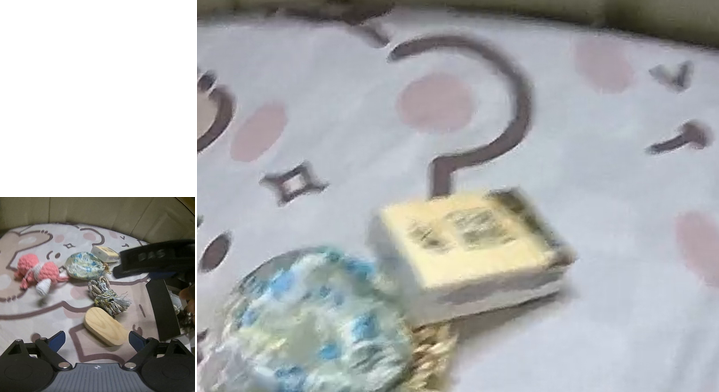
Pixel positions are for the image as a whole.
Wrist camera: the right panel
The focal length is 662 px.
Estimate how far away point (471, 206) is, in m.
0.288
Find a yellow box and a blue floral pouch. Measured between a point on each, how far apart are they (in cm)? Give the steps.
Yellow box: at (473, 251), depth ≈ 26.7 cm
Blue floral pouch: at (313, 344), depth ≈ 26.0 cm
Offset across the image ≈ 7.4 cm
Depth offset = 26.7 - 26.0 = 0.7 cm
Distance = √(offset across the image² + depth offset²) = √(7.4² + 0.7²) = 7.4 cm
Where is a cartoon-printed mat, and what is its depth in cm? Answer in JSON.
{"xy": [612, 251], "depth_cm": 30.9}
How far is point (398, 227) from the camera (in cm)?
26.9
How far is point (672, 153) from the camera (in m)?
0.337
